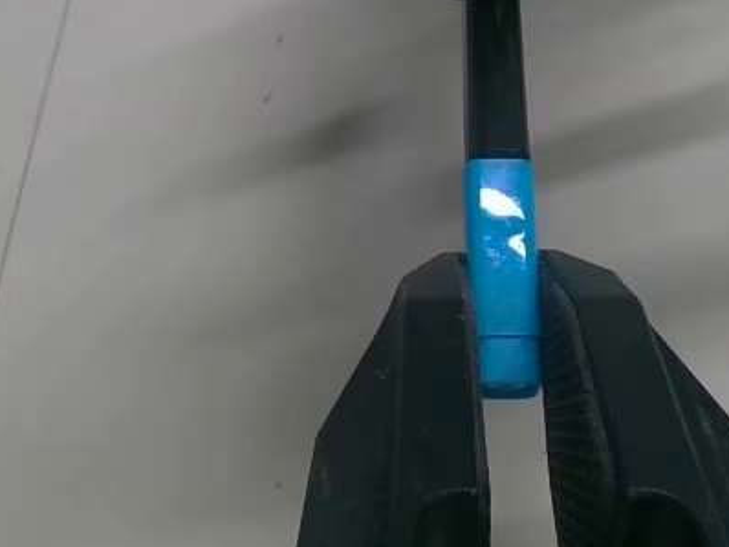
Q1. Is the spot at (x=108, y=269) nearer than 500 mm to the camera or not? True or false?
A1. true

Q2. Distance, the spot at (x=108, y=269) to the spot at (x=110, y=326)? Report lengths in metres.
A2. 0.021 m

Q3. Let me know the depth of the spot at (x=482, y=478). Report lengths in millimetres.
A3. 62 mm

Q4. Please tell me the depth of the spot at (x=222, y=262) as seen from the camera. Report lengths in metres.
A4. 0.208 m

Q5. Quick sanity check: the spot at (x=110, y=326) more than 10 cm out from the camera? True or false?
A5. true

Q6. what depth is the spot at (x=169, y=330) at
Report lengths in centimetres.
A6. 20.5 cm

